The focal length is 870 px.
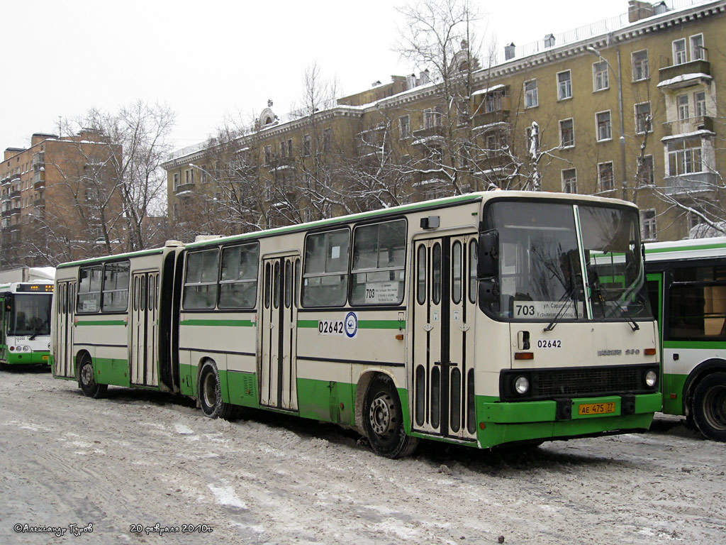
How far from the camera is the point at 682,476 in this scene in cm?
927

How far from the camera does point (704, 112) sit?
136 feet

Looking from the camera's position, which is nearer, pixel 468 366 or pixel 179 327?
pixel 468 366

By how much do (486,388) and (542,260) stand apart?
149cm

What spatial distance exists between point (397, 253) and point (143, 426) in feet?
19.0

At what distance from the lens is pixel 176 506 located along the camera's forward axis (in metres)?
7.88

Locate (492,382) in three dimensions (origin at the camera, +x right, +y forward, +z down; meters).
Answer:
(1.33, 8.98, 1.12)

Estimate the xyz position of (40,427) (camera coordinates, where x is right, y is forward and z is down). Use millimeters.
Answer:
(-4997, 13562, 2402)

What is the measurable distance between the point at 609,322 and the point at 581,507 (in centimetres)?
253

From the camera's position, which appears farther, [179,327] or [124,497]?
[179,327]

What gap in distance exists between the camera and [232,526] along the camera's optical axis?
7137 millimetres

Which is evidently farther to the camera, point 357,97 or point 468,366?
point 357,97

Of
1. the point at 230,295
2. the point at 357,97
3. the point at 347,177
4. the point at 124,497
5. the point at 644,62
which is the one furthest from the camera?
the point at 357,97

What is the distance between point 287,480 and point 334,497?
3.26ft

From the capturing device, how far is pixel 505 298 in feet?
29.9

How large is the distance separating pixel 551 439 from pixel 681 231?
32410 mm

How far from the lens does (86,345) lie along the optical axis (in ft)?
65.5

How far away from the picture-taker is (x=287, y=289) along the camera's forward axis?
507 inches

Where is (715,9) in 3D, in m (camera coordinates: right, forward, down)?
(16.40, 40.75, -12.24)

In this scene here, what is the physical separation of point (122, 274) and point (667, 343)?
442 inches

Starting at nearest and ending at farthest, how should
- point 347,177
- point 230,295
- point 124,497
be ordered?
point 124,497 < point 230,295 < point 347,177

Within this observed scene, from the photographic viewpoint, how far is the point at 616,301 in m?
9.75

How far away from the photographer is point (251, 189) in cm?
4166
